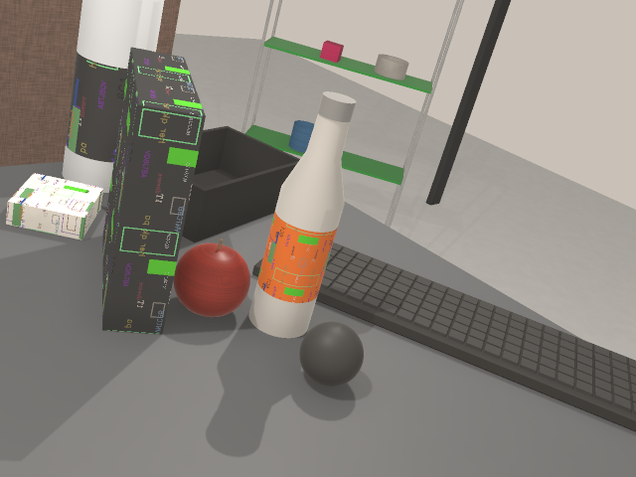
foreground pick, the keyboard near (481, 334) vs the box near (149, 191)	The box
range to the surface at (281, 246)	665mm
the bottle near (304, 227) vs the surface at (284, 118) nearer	The bottle near (304, 227)
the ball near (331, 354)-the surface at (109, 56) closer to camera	The ball near (331, 354)
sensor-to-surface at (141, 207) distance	592mm
